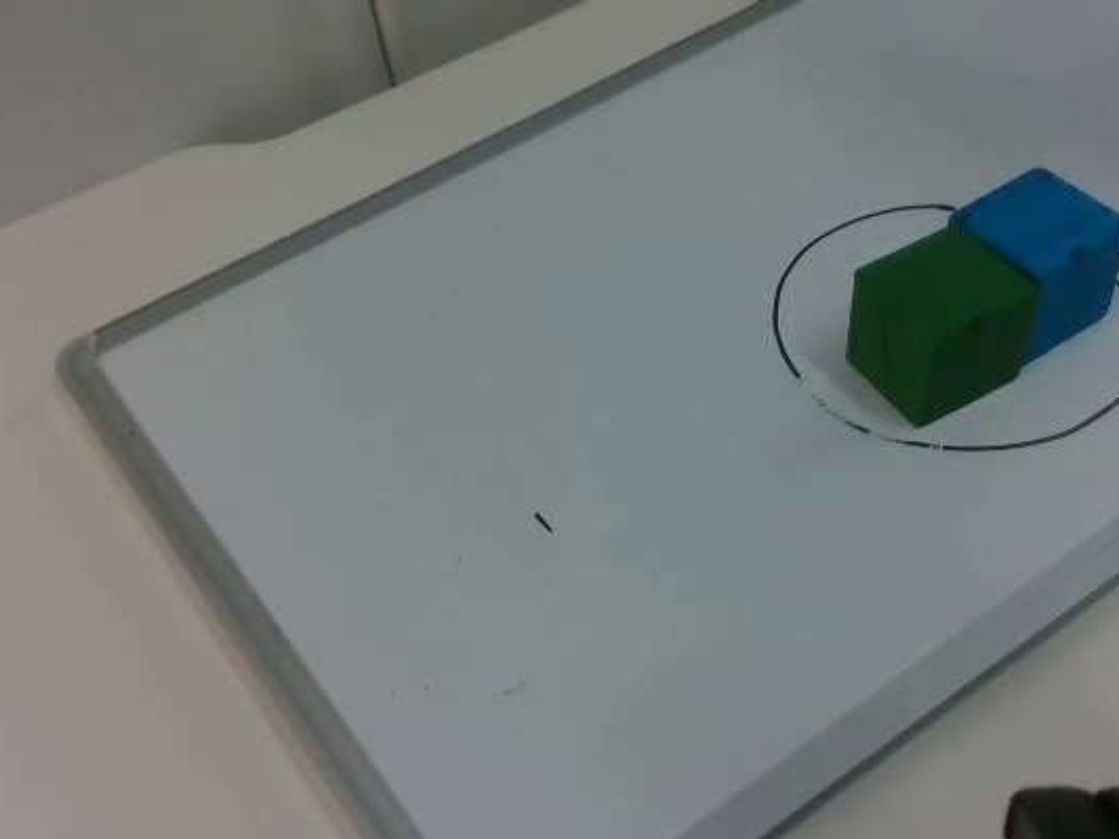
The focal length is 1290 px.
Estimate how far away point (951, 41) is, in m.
0.691
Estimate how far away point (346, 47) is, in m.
0.744
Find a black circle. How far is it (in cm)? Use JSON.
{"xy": [909, 442], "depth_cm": 51.2}
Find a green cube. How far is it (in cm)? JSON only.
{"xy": [943, 310], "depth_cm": 48.6}
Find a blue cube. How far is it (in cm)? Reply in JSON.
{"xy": [1054, 232], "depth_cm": 50.4}
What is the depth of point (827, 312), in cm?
56.5
